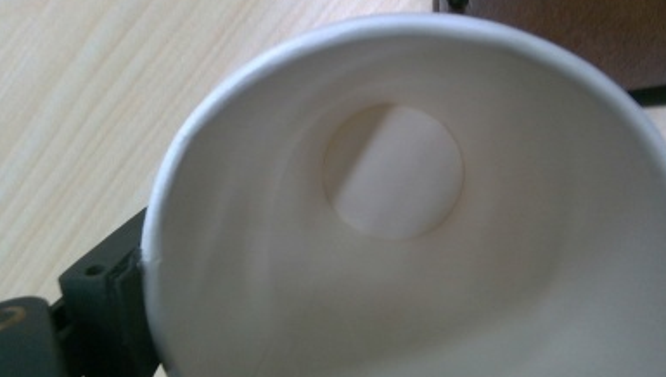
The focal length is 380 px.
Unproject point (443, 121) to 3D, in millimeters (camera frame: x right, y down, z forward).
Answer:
(42, -25, 141)

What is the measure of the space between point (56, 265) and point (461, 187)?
198 mm

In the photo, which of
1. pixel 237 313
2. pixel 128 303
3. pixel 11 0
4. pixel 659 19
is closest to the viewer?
pixel 128 303

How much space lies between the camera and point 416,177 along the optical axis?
0.160 m

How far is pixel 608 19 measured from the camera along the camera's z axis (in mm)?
145

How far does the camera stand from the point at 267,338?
0.087m

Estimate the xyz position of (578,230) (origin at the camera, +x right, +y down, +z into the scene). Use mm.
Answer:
(47, 8, 72)

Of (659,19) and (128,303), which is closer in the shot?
(128,303)

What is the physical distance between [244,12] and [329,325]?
0.141m

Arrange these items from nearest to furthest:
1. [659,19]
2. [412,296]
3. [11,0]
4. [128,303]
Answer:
[128,303]
[412,296]
[659,19]
[11,0]

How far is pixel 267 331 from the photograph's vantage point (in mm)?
88

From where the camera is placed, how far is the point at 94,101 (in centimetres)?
17.8

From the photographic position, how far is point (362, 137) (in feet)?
0.516

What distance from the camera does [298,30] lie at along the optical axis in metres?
0.167

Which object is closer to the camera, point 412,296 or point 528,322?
point 528,322

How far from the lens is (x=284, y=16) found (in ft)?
0.549

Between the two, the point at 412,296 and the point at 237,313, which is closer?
the point at 237,313

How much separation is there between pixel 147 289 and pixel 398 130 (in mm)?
115

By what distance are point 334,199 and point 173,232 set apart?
0.099m

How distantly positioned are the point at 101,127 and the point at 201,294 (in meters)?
0.143

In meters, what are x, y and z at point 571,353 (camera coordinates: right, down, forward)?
(0.044, 0.030, 0.069)

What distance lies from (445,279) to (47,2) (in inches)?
8.37

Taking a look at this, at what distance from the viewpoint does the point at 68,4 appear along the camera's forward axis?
0.572 ft
